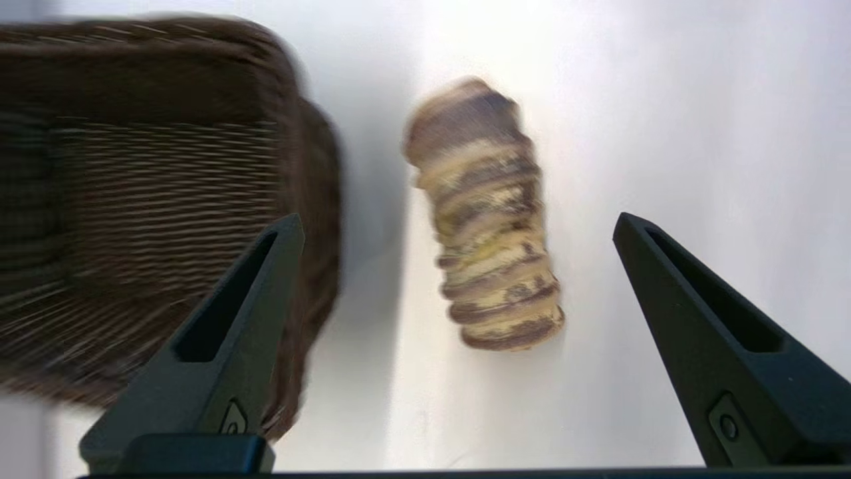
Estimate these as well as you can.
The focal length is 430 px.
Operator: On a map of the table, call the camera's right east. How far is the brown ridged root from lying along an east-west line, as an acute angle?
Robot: about 75°
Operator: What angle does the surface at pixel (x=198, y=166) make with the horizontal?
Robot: about 1°
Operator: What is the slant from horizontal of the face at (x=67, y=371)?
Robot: about 74°
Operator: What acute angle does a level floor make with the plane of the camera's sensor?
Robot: about 17°
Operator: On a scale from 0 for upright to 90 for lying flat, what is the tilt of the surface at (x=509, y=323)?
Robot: about 72°
